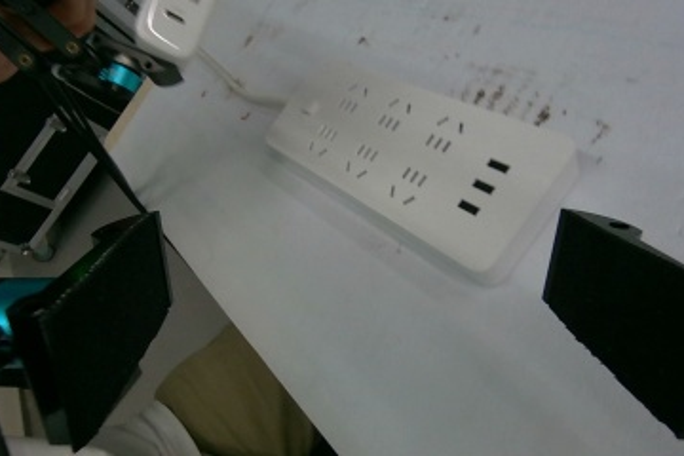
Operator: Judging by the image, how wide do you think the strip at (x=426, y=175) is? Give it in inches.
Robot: Close to 3.4 inches.
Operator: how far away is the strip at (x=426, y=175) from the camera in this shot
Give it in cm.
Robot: I'd say 24.9 centimeters.
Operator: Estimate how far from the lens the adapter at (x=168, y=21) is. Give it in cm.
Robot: Looks like 19.3 centimeters.
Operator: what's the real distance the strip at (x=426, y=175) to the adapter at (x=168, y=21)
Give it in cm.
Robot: Around 16.1 centimeters.
